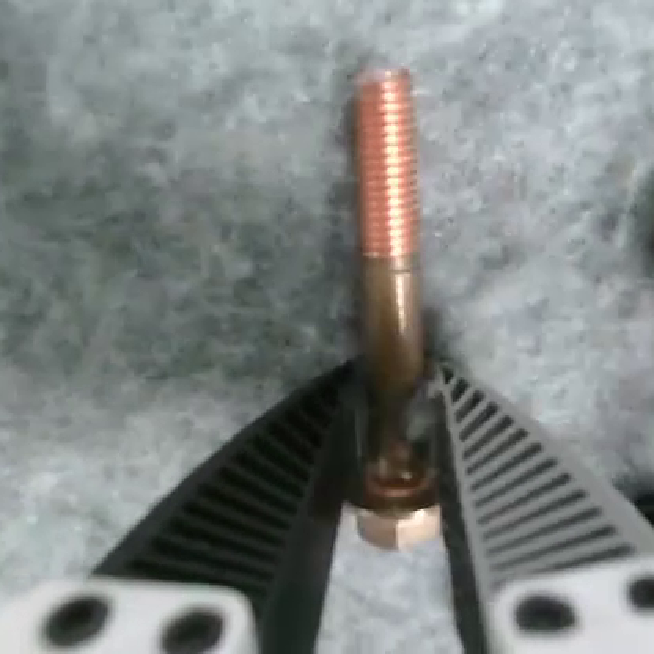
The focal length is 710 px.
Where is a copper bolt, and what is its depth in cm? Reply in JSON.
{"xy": [398, 458], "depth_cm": 11.7}
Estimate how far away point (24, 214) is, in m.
0.11
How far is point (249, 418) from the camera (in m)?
0.12
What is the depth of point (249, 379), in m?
0.12
